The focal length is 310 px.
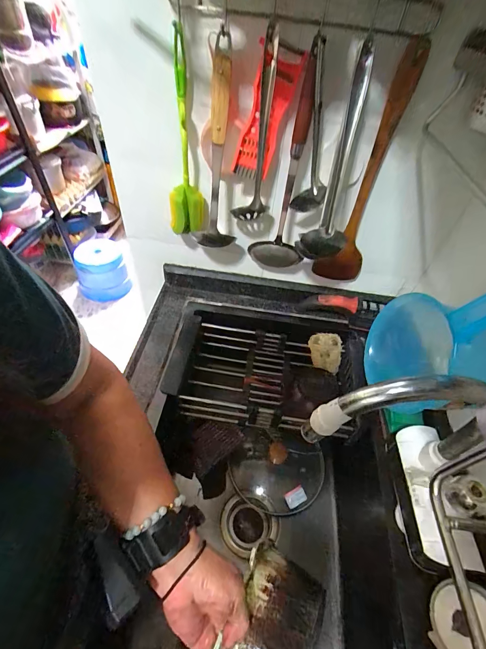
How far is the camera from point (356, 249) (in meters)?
0.618

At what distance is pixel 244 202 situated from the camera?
573mm

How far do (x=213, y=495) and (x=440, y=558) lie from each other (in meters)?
0.409

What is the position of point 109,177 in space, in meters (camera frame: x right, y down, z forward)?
(-0.917, -1.008, 2.140)

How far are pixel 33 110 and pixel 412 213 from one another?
169.8 centimetres

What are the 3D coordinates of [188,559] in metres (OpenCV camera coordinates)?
(-0.053, 0.231, 0.307)

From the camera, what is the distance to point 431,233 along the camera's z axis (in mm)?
562

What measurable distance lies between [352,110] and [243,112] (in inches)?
7.06

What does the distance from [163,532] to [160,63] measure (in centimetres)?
58.9

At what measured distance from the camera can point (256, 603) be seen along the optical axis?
1.051ft

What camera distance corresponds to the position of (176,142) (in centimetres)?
52.3

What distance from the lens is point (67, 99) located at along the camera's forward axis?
157.8 centimetres

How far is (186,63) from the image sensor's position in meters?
0.428

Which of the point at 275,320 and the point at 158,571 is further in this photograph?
the point at 275,320

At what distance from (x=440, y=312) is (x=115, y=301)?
5.715 ft

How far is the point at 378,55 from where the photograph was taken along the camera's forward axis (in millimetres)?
411

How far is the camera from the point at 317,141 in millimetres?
489

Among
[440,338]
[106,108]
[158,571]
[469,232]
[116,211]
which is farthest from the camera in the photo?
[116,211]

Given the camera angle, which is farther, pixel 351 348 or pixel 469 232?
pixel 351 348

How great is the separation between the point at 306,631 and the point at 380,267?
0.590 meters

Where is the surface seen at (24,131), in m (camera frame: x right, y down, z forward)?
(-0.944, -0.834, 1.351)

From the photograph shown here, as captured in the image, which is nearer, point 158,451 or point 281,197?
point 158,451

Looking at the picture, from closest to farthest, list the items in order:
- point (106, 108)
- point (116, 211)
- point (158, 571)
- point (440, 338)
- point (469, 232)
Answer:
point (158, 571), point (440, 338), point (469, 232), point (106, 108), point (116, 211)
